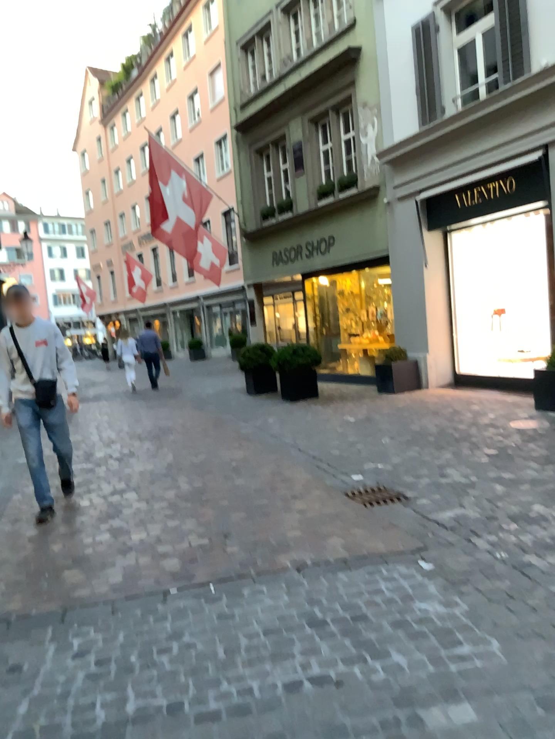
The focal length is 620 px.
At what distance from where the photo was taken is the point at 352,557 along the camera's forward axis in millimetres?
3338

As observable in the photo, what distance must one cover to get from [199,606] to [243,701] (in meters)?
0.80

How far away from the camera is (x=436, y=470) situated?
191 inches

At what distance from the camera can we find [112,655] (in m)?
2.50

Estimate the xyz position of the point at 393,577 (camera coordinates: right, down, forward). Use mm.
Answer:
(573, 1060, 3039)

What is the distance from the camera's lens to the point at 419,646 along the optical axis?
2383 mm

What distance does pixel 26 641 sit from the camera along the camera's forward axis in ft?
8.87

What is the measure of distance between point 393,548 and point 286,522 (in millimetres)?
787

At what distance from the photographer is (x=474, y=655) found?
2307 millimetres

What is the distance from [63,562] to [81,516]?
0.88 meters

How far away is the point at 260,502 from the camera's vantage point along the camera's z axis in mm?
4391

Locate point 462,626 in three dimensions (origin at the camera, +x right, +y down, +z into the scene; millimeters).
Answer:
(757, 1079, 2520)

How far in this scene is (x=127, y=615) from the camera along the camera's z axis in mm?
2855

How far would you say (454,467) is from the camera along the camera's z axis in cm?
489

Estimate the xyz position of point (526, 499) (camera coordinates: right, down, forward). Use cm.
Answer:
(163, 90, 405)
